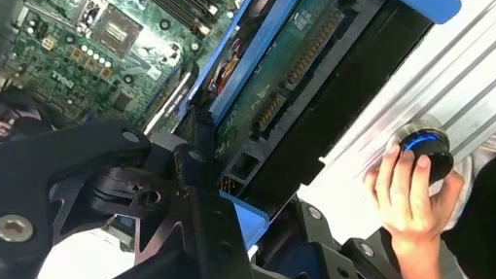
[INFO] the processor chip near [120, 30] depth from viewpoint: 410 millimetres
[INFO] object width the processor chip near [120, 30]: 39 millimetres
